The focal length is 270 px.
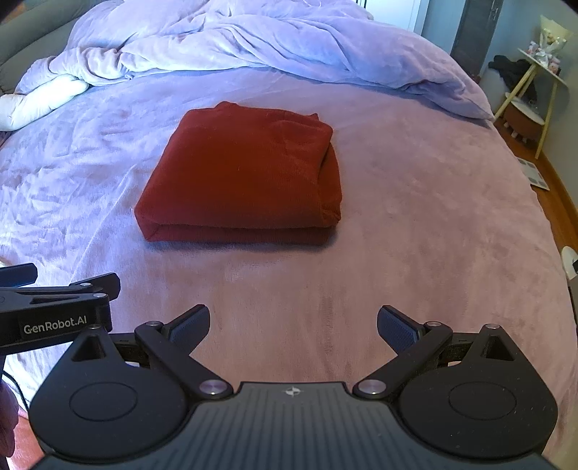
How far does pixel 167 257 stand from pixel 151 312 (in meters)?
0.064

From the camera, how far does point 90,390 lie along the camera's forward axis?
0.044 m

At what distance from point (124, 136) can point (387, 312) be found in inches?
21.04

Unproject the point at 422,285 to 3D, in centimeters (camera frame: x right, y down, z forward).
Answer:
(13.7, 4.2, 26.0)

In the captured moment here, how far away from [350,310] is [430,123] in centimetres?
41.6

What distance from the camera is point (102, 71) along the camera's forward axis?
0.545 meters

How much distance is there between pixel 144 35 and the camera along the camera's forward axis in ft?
1.979

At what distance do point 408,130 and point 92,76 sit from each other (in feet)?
2.974

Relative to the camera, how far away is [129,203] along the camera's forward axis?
31.3 cm

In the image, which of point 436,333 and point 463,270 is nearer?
point 436,333

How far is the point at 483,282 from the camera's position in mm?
257

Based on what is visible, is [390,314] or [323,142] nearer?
[390,314]

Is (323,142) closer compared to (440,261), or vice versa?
(440,261)

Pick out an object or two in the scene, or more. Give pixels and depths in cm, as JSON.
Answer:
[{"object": "red garment", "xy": [242, 177], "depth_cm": 27.7}, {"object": "bed", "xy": [415, 224], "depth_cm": 30.5}]

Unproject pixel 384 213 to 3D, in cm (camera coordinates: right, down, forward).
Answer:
(11.2, -3.8, 31.5)

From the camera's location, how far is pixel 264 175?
0.278m

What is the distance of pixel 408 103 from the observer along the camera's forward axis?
1.566 feet

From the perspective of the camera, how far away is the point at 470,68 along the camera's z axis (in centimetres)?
206.1
